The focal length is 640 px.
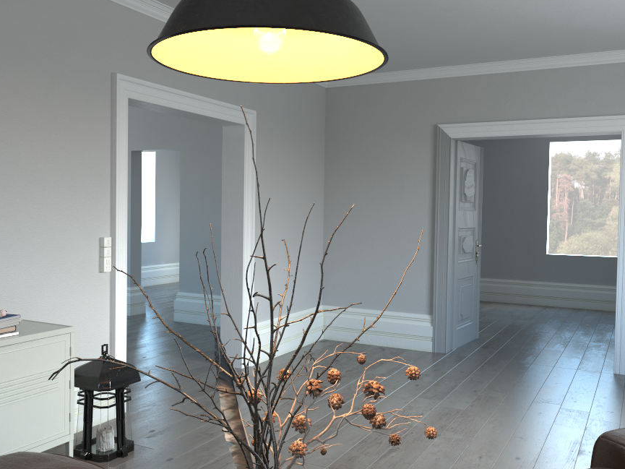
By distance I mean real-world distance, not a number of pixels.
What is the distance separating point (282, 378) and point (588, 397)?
4122 mm

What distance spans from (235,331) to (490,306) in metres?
5.11

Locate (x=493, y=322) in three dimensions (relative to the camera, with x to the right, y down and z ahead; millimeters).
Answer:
(2258, 1098, 8022)

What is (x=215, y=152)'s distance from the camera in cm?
741

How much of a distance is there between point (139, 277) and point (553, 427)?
18.4 feet

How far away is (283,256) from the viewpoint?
6.06m

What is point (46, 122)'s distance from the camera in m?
3.60

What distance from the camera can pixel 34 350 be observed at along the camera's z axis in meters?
2.96

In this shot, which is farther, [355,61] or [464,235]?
[464,235]

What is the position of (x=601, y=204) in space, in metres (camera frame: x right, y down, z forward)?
(5.10, -0.52, 11.40)

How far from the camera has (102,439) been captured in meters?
3.39

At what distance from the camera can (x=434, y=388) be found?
16.3ft

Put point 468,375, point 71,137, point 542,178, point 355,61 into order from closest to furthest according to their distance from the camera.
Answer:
point 355,61 → point 71,137 → point 468,375 → point 542,178

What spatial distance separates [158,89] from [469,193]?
3.50 m

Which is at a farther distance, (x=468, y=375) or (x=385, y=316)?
(x=385, y=316)

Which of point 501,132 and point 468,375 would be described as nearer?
point 468,375

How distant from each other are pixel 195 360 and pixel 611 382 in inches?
138

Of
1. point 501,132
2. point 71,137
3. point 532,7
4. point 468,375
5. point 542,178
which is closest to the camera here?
point 71,137

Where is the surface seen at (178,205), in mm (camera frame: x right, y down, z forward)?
(-2494, -539, 11910)

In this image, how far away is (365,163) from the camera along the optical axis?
21.5 ft

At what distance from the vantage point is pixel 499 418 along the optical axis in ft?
13.9

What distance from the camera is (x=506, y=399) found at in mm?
4701

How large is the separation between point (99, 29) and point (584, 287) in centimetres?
782
